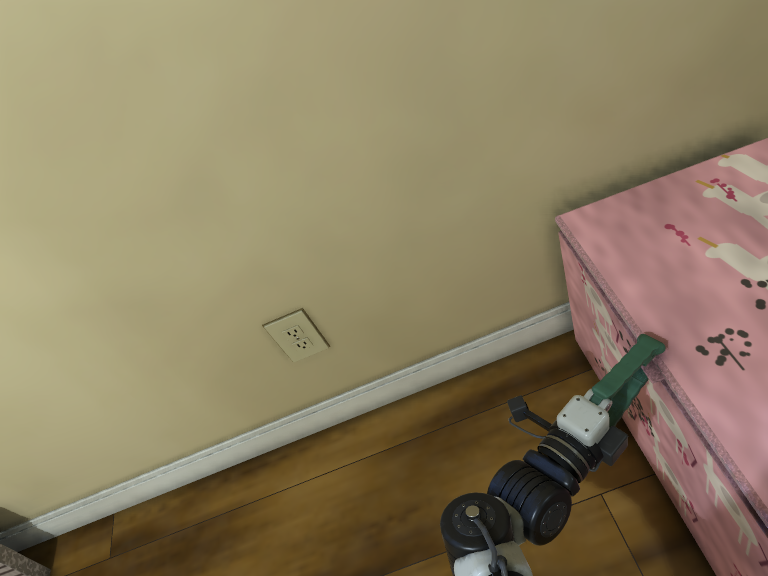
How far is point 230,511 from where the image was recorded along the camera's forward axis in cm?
124.7

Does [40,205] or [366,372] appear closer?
[40,205]

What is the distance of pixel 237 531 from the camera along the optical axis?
3.976ft

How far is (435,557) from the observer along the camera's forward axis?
3.448 feet

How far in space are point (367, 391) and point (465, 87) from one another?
2.207ft

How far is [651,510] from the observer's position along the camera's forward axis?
3.226 ft

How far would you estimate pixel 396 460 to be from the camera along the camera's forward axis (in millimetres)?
1193

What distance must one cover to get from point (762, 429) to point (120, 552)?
1245 mm

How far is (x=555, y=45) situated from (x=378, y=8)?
25.3 cm

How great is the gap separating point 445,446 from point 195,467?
55.4 centimetres

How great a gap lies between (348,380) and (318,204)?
1.499 ft

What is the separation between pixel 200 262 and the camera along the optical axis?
907 mm

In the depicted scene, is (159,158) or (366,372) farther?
(366,372)

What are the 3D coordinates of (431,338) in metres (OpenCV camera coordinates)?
(0.095, 0.101, 1.173)

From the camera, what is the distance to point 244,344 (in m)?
1.060

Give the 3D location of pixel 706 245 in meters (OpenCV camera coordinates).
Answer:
(0.464, -0.061, 0.841)

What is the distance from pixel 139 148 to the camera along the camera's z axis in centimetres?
75.5

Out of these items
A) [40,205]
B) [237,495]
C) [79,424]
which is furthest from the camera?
[237,495]

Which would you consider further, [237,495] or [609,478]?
[237,495]

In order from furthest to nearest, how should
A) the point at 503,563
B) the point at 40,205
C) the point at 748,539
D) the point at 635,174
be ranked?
the point at 635,174
the point at 40,205
the point at 748,539
the point at 503,563

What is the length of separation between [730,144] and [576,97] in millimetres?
335

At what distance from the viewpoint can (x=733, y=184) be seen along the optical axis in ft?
2.950

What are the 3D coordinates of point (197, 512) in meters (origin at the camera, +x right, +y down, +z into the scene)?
(-0.406, 0.488, 1.272)
